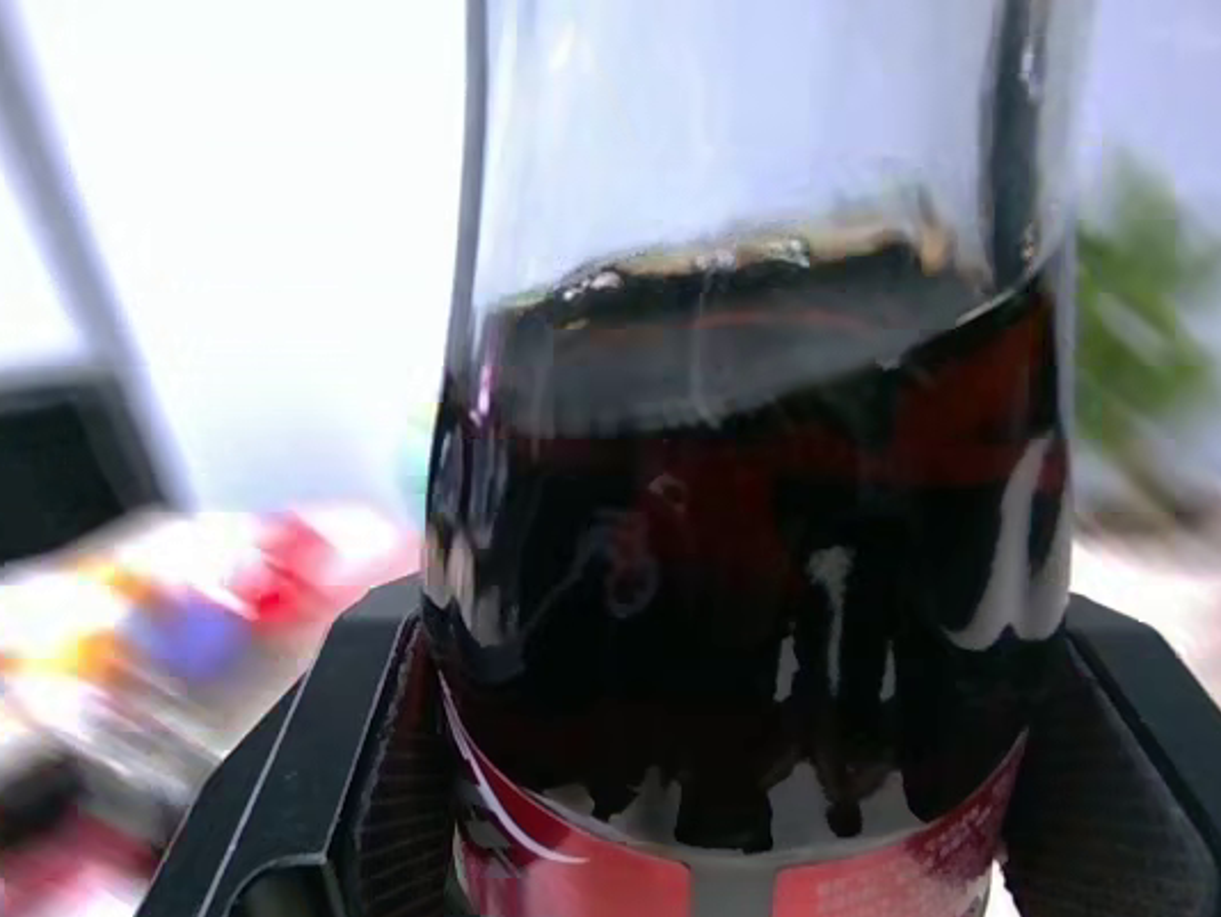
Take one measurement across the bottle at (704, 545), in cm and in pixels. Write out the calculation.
Actual size ≈ 4.6 cm
Edge pixels: (426, 538), (1066, 555)
Size in pixels = √((1066 − 426)² + (555 − 538)²) = 640 px
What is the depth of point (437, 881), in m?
0.075
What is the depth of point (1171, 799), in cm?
6.1
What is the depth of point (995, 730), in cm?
6.4
